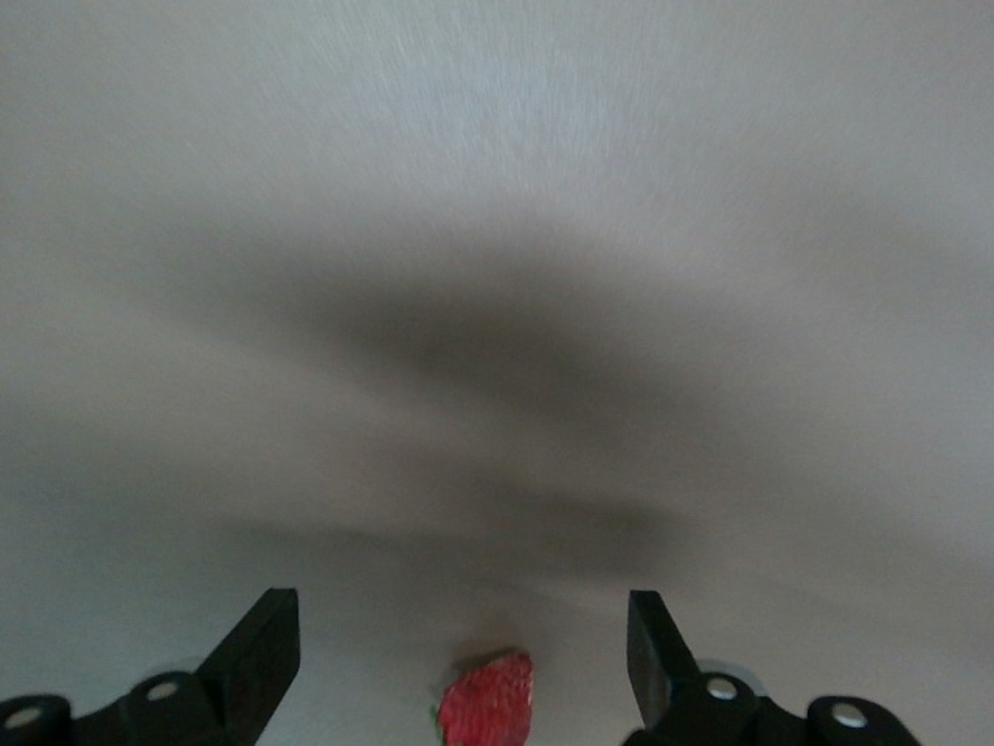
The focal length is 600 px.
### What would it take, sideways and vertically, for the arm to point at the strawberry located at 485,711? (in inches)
0.2 inches to the right, then 1.8 inches down

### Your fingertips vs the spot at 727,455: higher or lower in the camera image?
lower

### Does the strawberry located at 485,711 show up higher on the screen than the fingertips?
no

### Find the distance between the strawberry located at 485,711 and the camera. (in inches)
7.5 inches

